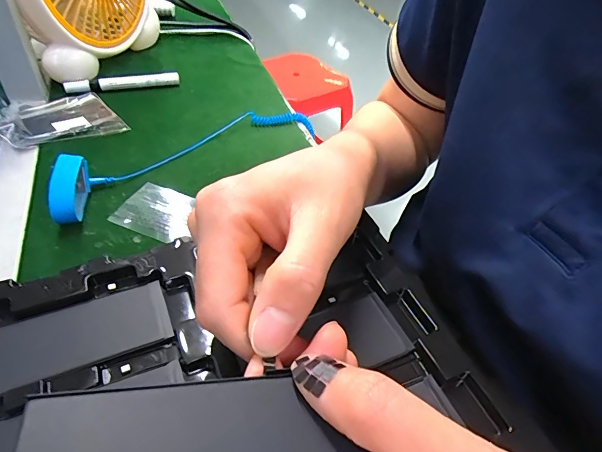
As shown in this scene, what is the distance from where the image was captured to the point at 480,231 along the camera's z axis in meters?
0.22

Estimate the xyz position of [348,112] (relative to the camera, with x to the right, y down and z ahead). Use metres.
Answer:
(0.153, -0.373, 1.296)

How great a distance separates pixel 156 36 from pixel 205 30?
8.3cm

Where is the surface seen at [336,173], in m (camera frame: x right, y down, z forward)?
(0.016, -0.024, 0.178)

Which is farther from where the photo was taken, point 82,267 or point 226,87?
point 226,87

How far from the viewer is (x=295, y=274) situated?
0.14 m

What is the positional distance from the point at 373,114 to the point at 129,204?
24.8 centimetres

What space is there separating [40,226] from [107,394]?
0.28m

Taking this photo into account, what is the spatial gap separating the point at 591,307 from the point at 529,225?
43mm

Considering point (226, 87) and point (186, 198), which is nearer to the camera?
point (186, 198)

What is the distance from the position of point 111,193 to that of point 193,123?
0.15 m

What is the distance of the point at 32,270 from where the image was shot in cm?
29.2

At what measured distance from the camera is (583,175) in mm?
178

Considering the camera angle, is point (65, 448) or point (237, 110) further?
point (237, 110)

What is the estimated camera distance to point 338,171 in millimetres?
179

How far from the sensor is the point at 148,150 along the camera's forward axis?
416mm

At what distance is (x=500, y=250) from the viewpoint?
20.7 centimetres

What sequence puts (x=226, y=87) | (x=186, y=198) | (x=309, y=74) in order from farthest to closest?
(x=309, y=74) > (x=226, y=87) > (x=186, y=198)

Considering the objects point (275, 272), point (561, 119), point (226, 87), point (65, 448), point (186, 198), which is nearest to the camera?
point (65, 448)

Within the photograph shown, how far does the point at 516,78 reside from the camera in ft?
0.66

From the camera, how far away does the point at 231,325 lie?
0.14 metres

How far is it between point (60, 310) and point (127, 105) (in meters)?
0.33

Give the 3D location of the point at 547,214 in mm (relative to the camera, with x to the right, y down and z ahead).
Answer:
(115, -5, 191)
